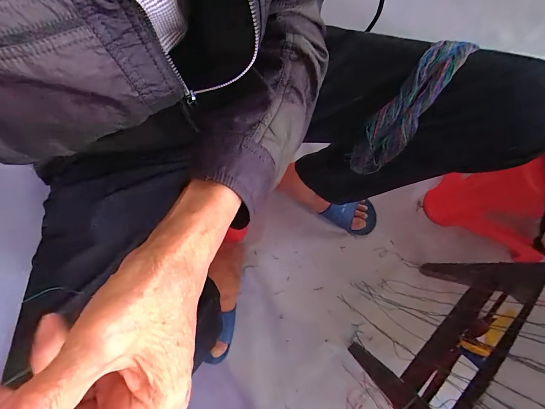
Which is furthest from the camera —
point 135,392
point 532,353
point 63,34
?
point 532,353

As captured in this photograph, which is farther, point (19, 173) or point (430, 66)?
point (19, 173)

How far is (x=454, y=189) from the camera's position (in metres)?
0.844

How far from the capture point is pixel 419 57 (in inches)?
13.80

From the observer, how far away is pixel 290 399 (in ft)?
2.321

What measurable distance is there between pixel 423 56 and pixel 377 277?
56.2cm

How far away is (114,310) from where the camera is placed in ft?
0.491

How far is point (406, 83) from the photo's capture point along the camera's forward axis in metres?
0.350

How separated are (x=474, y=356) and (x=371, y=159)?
0.355 meters

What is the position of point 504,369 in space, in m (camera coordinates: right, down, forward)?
(0.262, 0.186, 0.352)

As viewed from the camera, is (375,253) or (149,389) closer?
(149,389)

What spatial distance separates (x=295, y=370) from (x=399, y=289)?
0.995 ft

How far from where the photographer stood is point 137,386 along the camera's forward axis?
0.161 m

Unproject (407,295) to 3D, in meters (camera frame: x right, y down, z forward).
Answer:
(0.292, 0.199, 0.678)

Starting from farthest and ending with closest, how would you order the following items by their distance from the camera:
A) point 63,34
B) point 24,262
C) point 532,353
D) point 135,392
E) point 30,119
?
1. point 24,262
2. point 532,353
3. point 30,119
4. point 63,34
5. point 135,392

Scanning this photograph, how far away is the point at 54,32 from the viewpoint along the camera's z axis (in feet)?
0.626

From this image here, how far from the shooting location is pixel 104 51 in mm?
212

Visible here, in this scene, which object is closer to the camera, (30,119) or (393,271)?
(30,119)

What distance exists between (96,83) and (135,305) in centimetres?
15.8

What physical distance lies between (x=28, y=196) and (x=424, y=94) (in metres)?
0.906

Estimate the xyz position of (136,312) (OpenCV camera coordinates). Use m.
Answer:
(-0.068, 0.054, 0.156)

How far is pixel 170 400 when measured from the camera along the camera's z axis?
0.162 m

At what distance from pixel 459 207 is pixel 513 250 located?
158mm
